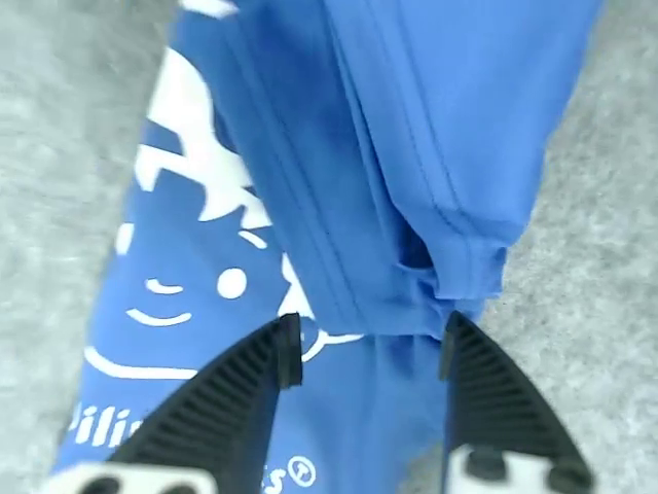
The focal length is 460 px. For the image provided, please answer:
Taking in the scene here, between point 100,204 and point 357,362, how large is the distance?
11.4 cm

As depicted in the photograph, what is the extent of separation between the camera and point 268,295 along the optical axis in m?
0.17

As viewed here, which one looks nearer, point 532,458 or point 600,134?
point 532,458

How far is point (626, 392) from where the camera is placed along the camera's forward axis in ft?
0.60

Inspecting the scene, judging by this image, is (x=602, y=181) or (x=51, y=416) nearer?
(x=602, y=181)

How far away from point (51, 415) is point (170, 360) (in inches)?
2.69

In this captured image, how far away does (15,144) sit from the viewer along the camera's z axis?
0.17 meters

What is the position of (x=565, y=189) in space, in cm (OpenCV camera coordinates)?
(8.2, -2.0, 16.1)

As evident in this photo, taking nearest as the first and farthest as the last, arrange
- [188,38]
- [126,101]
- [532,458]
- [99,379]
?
[532,458], [188,38], [126,101], [99,379]

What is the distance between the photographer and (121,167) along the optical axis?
0.551 feet

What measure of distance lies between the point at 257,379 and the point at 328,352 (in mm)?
79

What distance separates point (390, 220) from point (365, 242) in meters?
0.01

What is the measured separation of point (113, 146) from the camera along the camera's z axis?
166 millimetres

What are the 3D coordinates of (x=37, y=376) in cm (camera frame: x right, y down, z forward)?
(-12.3, 5.4, 19.7)

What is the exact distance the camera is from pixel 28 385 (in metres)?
0.20

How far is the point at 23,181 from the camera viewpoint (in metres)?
0.17

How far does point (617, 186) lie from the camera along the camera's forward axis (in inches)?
6.28

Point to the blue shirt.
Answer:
[432, 124]
